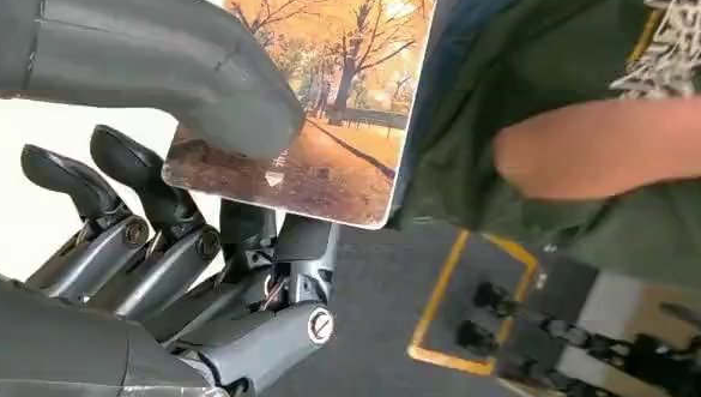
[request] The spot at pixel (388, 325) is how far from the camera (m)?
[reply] 1.626 m
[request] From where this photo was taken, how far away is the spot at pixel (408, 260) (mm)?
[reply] 1618 mm
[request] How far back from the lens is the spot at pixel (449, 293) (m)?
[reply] 1.767 m
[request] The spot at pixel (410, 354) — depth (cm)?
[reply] 171.8 cm
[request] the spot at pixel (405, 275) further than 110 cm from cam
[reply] Yes
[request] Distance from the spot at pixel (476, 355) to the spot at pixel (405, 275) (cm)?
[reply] 54.5 cm
